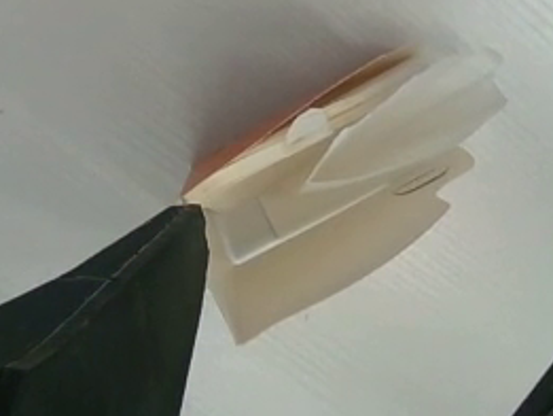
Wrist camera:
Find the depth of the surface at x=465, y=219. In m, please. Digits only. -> 0.421
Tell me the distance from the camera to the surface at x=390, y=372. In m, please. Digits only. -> 0.434
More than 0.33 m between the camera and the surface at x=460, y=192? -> yep
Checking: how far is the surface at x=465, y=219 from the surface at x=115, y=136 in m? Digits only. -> 0.178
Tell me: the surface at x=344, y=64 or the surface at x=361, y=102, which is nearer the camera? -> surface at x=361, y=102
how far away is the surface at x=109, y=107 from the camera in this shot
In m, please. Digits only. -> 0.392
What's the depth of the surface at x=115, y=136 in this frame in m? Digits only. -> 0.395
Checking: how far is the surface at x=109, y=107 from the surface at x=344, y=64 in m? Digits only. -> 0.112
